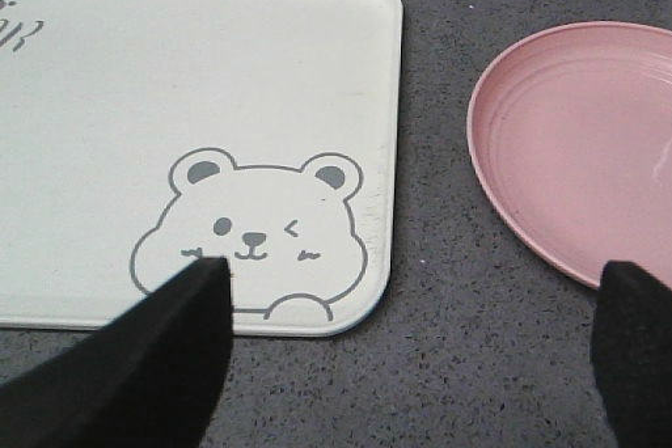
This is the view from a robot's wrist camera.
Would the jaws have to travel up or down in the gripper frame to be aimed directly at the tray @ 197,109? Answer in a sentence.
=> Move the gripper down.
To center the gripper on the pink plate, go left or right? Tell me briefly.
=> From what I can see, right.
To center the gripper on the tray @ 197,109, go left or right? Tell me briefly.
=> From what I can see, left.
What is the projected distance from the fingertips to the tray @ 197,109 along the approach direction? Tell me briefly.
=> Roughly 26.7 centimeters ahead of the tips.
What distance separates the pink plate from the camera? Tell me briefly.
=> About 38.4 centimeters from the camera.
